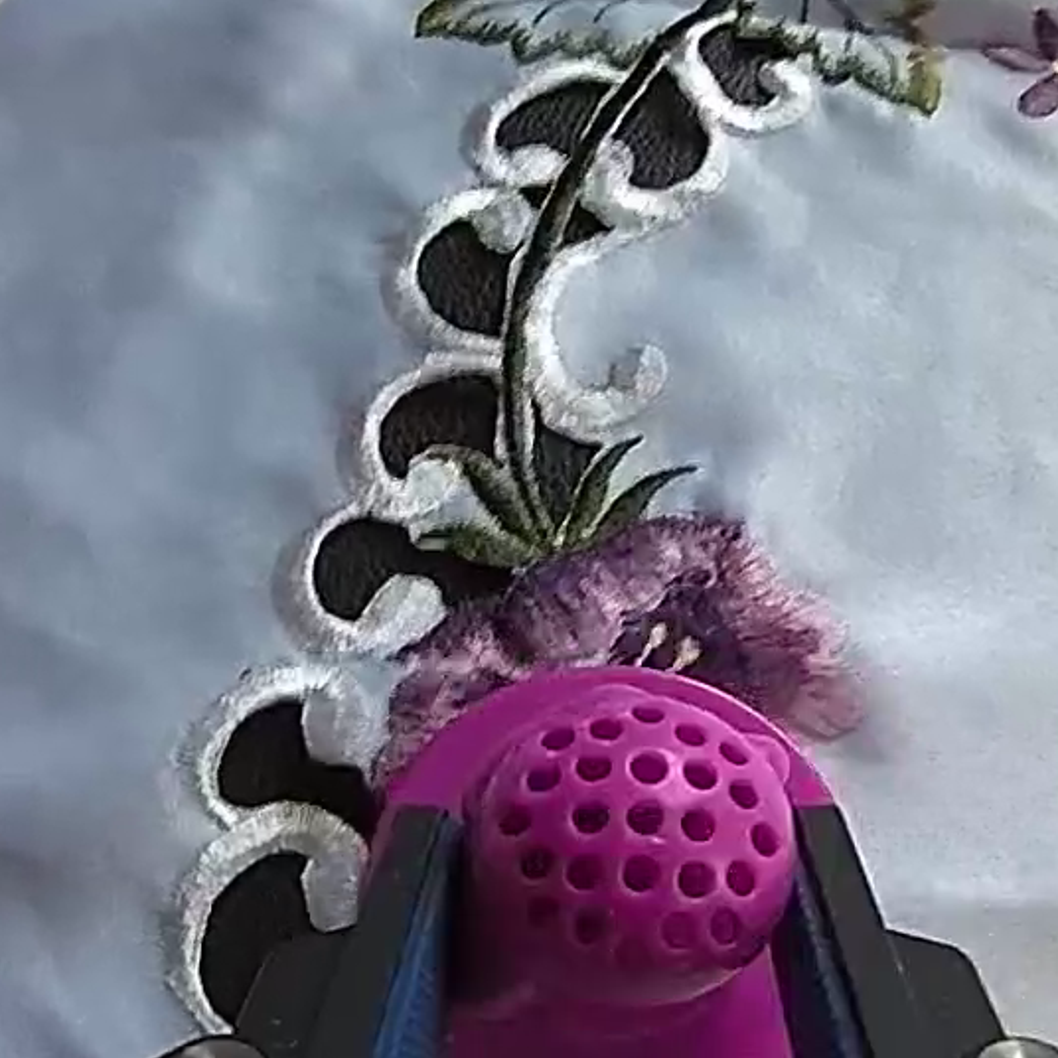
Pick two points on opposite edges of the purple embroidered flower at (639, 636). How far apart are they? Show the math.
True span ≈ 5.4 cm
Endpoints: (405, 658), (828, 620)
Span in the image = √((828 - 405)² + (658 - 620)²) = 425 px
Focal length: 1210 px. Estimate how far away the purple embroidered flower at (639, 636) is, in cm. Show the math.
Depth = focal length · true span / span in the image = 1210 · 5.4 / 425 = 15.4 cm
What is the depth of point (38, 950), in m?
0.13
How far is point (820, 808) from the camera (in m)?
0.11
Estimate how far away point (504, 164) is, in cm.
19.0
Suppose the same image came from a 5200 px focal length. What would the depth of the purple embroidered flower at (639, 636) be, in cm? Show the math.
Depth = focal length · true span / span in the image = 5200 · 5.4 / 425 = 66.1 cm
